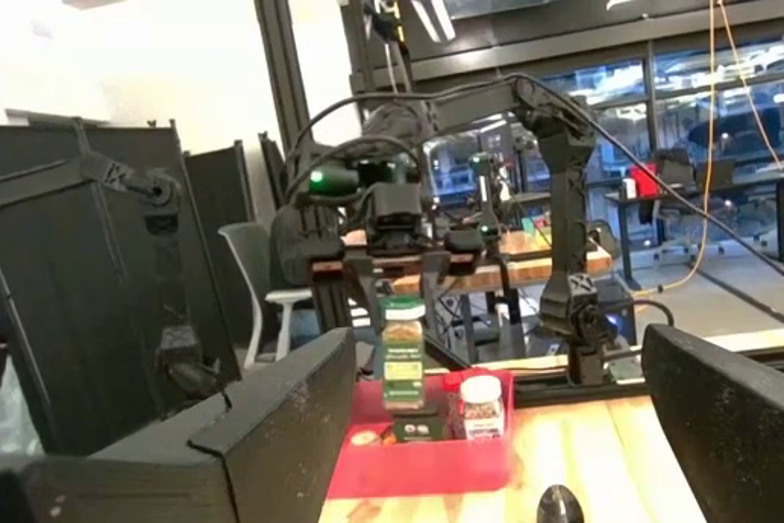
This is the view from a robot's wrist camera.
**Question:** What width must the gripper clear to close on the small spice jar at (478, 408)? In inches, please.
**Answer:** Roughly 1.7 inches.

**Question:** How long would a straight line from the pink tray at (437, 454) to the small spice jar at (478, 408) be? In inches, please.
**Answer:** It's about 2.6 inches.

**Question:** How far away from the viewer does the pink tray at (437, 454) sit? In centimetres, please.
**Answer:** Somewhere near 53.4 centimetres.

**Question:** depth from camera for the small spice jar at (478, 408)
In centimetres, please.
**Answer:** Roughly 54.7 centimetres from the viewpoint.

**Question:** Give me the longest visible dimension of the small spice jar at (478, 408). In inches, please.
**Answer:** That's around 2.7 inches.

